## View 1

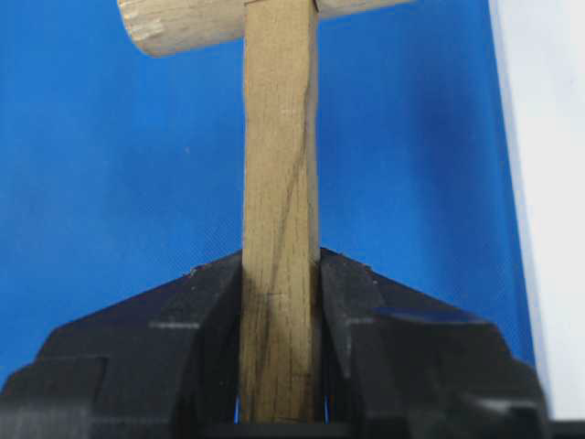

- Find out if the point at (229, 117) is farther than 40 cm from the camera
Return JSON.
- {"estimate": false}
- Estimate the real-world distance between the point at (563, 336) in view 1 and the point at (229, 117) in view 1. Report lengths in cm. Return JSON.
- {"estimate_cm": 18.3}
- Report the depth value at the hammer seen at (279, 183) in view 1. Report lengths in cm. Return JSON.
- {"estimate_cm": 13.6}
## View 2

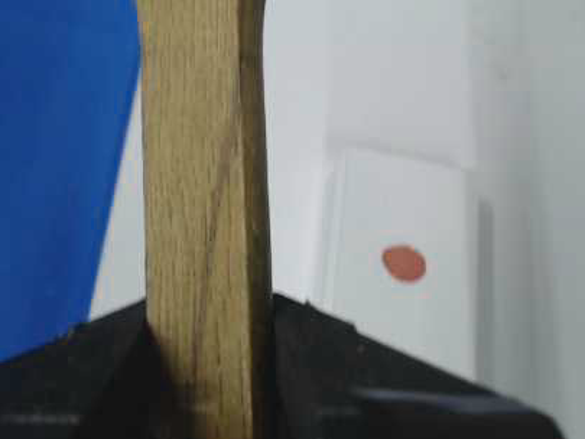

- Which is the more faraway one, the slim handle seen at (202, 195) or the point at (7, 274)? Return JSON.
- {"estimate": "point at (7, 274)"}
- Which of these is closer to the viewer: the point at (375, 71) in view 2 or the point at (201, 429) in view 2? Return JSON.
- {"estimate": "point at (201, 429) in view 2"}
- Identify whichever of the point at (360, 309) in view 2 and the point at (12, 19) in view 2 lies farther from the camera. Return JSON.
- {"estimate": "point at (12, 19) in view 2"}
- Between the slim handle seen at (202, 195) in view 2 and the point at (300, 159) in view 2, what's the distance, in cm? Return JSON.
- {"estimate_cm": 26.3}
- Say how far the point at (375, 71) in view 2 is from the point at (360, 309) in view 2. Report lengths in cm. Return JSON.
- {"estimate_cm": 12.6}
